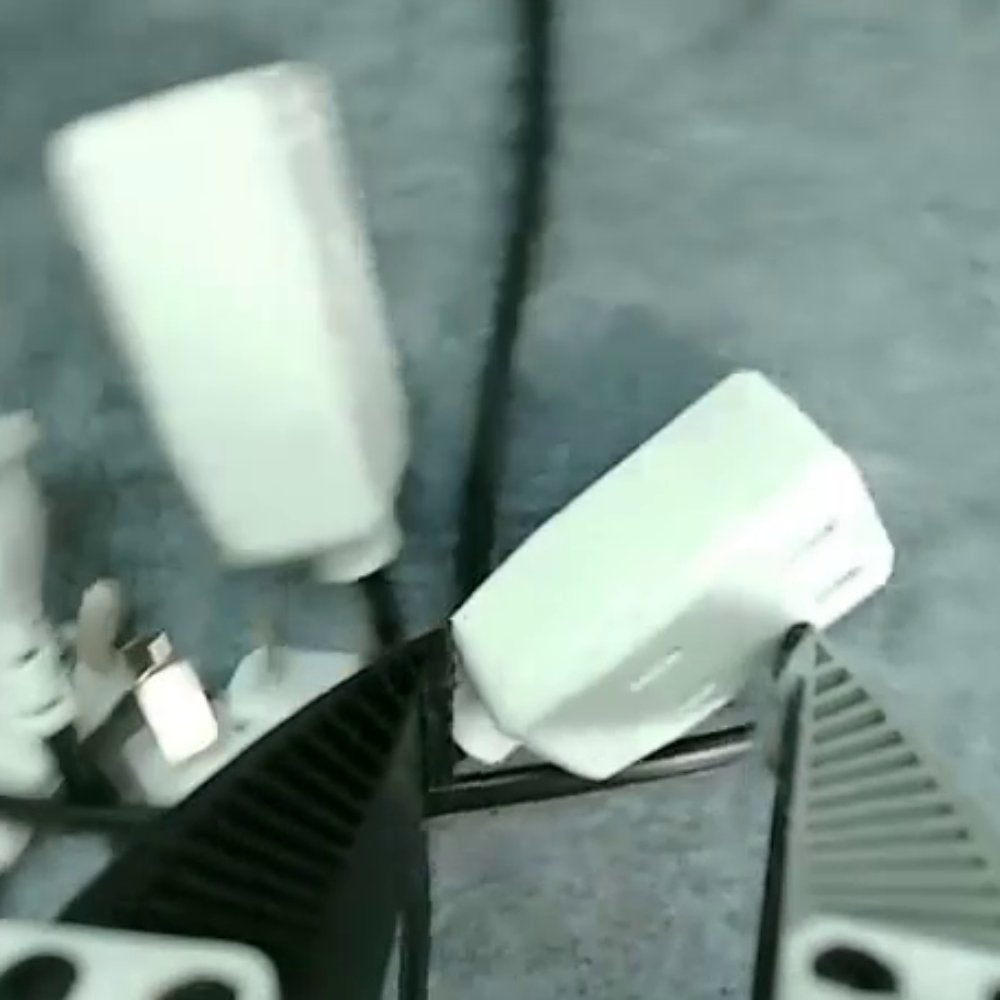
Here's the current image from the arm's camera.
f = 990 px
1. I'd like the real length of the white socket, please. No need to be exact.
approx. 6 centimetres
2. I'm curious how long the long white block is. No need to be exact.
approx. 5 centimetres
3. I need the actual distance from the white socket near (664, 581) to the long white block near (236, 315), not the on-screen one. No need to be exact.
approx. 5 centimetres
